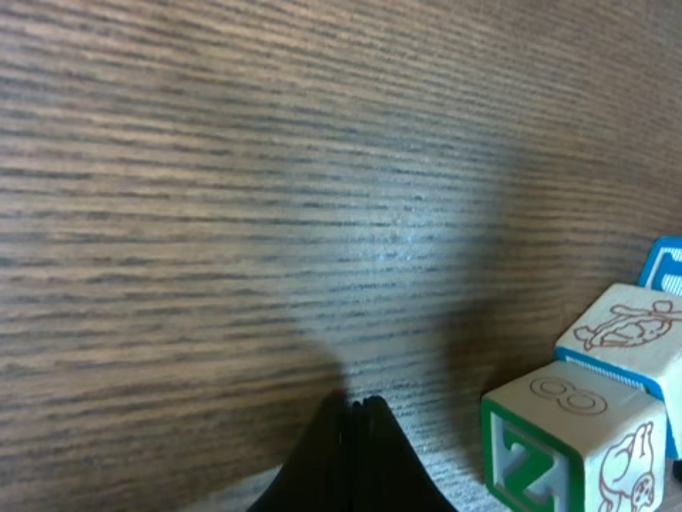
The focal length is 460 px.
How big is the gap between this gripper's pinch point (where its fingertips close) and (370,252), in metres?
0.035

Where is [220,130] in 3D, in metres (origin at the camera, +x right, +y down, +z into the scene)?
(-0.021, -0.022, 0.081)

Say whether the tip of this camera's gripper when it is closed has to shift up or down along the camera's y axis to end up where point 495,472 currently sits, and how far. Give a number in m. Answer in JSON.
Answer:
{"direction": "down", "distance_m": 0.023}

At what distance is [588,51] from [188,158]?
108mm

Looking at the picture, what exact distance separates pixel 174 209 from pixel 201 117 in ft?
0.054

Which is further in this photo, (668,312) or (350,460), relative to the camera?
(668,312)

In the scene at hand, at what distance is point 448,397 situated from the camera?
0.114m

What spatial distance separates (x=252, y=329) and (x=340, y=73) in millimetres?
52

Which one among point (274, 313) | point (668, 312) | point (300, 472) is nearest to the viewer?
point (300, 472)

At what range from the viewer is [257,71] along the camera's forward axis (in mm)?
82

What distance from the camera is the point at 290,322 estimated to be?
9.2 centimetres

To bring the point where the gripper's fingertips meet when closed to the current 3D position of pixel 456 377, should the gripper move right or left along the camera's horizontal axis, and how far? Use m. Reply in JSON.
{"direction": "right", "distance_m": 0.027}

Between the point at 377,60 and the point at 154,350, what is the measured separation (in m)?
0.070

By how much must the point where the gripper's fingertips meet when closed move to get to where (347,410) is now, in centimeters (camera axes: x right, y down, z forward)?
(-0.1, 0.0, 0.5)

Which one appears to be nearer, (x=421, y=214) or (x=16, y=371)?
(x=16, y=371)

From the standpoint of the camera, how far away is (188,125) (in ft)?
0.257

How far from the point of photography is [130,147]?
0.247 feet

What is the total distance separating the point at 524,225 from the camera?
11.8 cm

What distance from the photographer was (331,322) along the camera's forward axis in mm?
96

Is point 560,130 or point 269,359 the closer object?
point 269,359

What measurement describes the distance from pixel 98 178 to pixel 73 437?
4.3 centimetres

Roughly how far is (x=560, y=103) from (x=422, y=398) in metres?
0.084

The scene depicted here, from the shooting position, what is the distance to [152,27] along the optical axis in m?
0.074

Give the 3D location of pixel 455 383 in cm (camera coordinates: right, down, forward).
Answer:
(2.9, 3.2, 11.4)

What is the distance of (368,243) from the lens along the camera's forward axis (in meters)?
0.097

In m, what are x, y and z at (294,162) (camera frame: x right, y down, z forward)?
(-0.009, -0.018, 0.088)

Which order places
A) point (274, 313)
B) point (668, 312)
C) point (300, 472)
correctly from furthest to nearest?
point (668, 312)
point (274, 313)
point (300, 472)
